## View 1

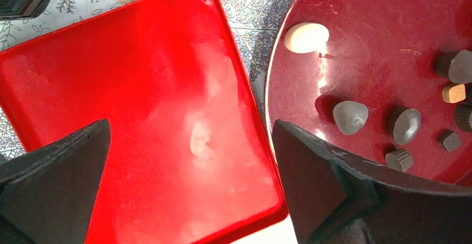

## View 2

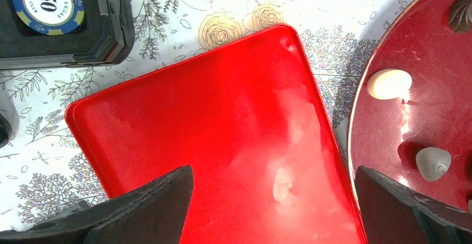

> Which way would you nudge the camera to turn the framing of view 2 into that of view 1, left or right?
Right.
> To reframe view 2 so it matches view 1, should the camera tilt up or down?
Down.
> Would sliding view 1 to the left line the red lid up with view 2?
No.
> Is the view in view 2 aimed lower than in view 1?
No.
